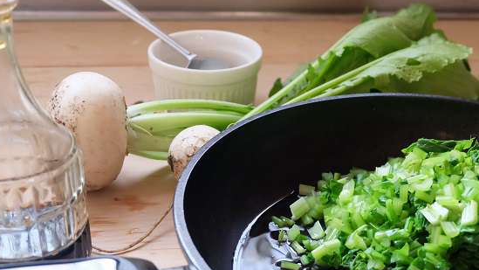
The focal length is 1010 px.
Question: Is the white turnip located at (x=93, y=123) farther from the camera than the metal spoon, or is it the other way around?
[A] the white turnip
[B] the metal spoon
Answer: [B]

Question: How wide should I open the fingers to get around the leafy green vegetable located at (x=333, y=73)?
[A] 4.9 cm
[B] 46.9 cm
[C] 10.4 cm
[D] 22.1 cm
Answer: [C]

Question: How far into the scene is the leafy green vegetable located at (x=333, y=73), counting from the camera?
[A] 33.7 cm
[B] 237.3 cm
[C] 123.8 cm
[D] 64.6 cm
Answer: [D]

Question: If you measured the white turnip located at (x=93, y=123) with a tape, what would you get along its longest side?
[A] 3.5 cm
[B] 1.8 cm
[C] 12.6 cm
[D] 6.6 cm
Answer: [D]

